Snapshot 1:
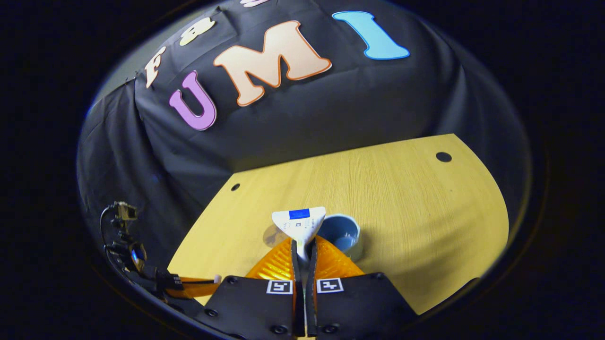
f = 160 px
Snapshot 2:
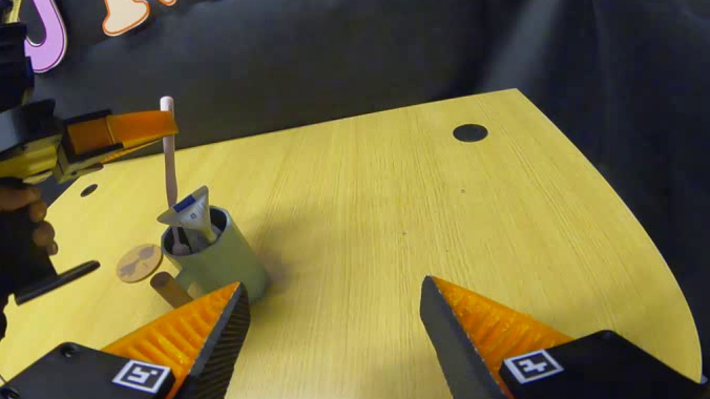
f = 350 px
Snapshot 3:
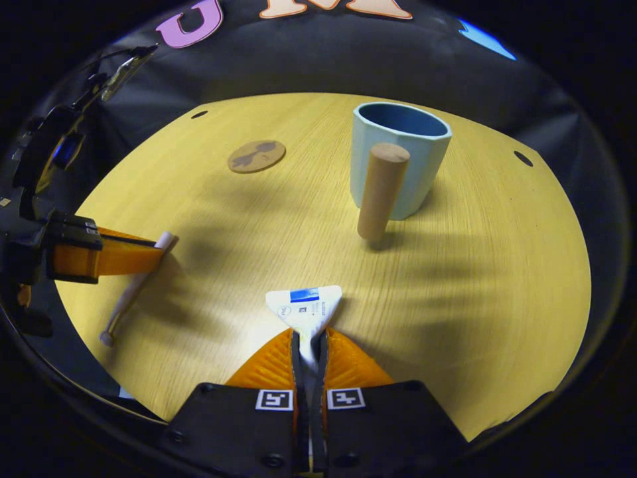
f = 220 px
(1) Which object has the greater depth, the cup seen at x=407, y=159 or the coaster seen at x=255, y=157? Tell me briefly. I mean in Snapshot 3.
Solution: The coaster is more distant.
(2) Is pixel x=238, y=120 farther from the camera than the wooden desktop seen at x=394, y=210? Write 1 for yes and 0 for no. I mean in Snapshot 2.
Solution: 1
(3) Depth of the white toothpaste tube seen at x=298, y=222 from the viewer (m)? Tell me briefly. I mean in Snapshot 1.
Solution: 0.128 metres, roughly.
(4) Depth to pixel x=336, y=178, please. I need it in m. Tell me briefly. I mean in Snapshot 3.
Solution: Roughly 0.225 metres from the viewpoint.
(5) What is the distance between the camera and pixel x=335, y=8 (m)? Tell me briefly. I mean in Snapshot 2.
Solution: Estimated at 0.487 metres.
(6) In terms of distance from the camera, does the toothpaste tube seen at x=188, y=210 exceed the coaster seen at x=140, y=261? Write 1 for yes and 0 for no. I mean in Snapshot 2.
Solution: 0
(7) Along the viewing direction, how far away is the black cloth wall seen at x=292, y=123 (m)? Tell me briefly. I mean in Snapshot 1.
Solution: Its depth is about 0.517 metres.
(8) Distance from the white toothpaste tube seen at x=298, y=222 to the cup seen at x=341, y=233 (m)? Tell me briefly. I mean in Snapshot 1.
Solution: I get 0.172 metres.
